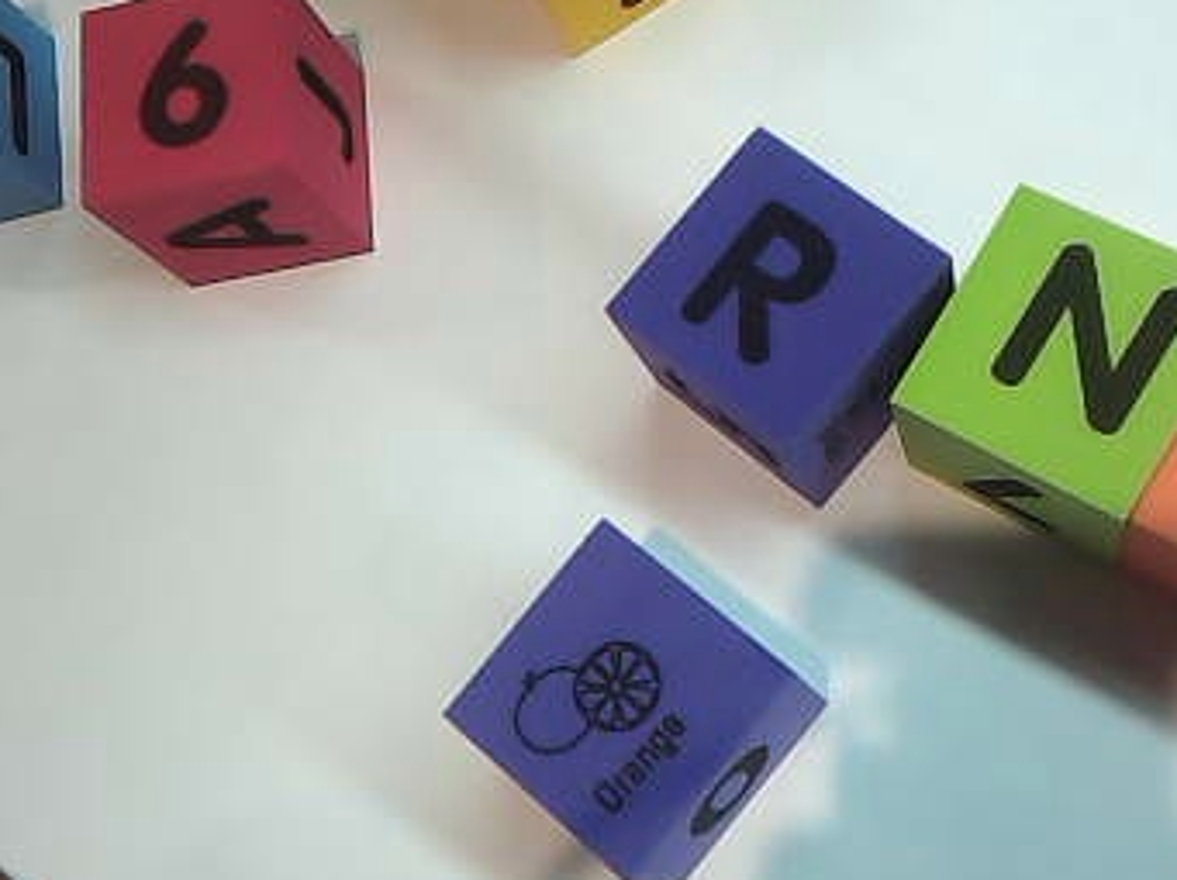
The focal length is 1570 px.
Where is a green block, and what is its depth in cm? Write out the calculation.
Position in the image: (1054, 384)
Edges: (991, 500), (1134, 236)
Span in pixels = √((1134 - 991)² + (500 - 236)²) = 300 px
Real span ≈ 6.1 cm
Depth = focal length · real span / span in pixels = 1570 · 6.1 / 300 = 31.9 cm
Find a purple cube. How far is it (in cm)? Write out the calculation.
Position in the image: (785, 305)
Edges: (708, 416), (874, 208)
Span in pixels = √((874 - 708)² + (416 - 208)²) = 266 px
Real span ≈ 5.4 cm
Depth = focal length · real span / span in pixels = 1570 · 5.4 / 266 = 31.9 cm
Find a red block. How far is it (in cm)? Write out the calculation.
Position in the image: (226, 105)
Edges: (86, 157), (363, 101)
Span in pixels = √((363 - 86)² + (157 - 101)²) = 283 px
Real span ≈ 7.2 cm
Depth = focal length · real span / span in pixels = 1570 · 7.2 / 283 = 39.9 cm
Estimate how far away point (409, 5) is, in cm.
42.4
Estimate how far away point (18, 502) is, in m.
0.419
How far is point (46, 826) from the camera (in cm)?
39.6
